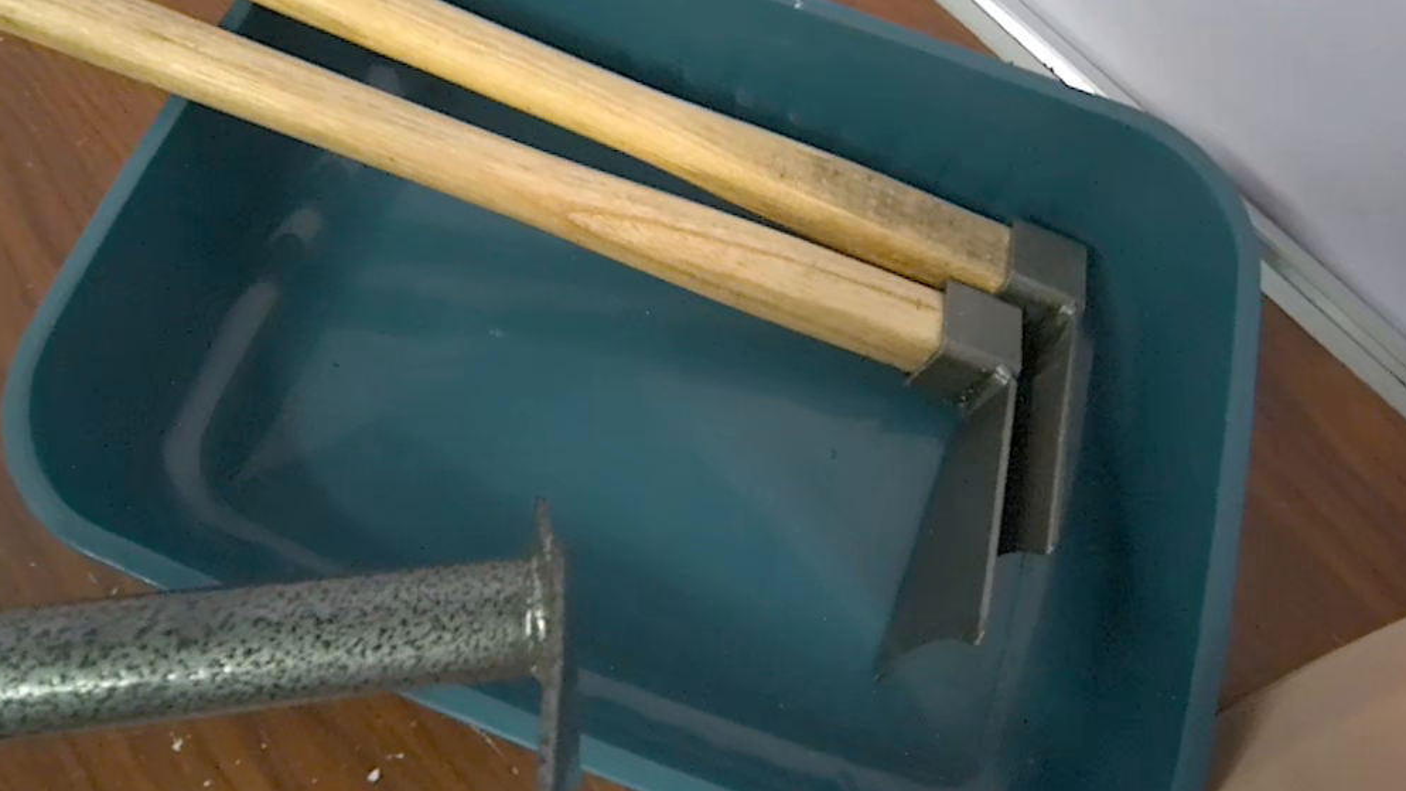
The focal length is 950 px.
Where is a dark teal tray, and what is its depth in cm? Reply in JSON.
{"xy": [321, 364], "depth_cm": 36.2}
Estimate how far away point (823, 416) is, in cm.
36.0
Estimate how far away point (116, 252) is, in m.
0.299
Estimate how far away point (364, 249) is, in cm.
38.0
